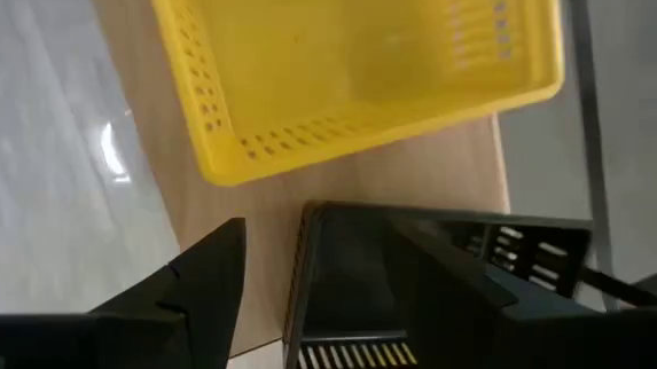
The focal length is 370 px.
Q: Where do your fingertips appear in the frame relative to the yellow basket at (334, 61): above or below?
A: Below.
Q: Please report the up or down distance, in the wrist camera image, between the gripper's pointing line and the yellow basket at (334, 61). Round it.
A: Up by 4 centimetres.
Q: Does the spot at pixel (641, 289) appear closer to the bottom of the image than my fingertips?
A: Yes.
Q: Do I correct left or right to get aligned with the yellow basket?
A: Right.
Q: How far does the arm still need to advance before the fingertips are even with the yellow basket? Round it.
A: 14 centimetres.
